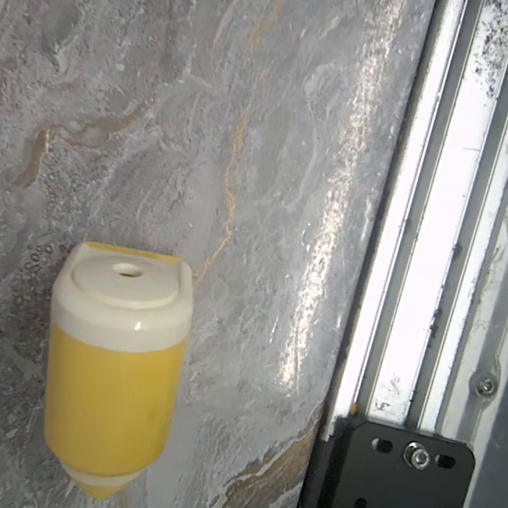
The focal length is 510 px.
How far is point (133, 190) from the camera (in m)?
0.241
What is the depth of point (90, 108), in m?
0.235
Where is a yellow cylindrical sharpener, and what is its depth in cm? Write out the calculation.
Location: (122, 300)
Endpoints: (48, 361), (179, 384)
Size in pixels = √((179 - 48)² + (384 - 361)²) = 133 px
Physical size ≈ 4.4 cm
Distance from the camera = focal length × physical size / size in pixels = 510 × 4.4 / 133 = 16.9 cm
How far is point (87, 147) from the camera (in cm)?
23.7
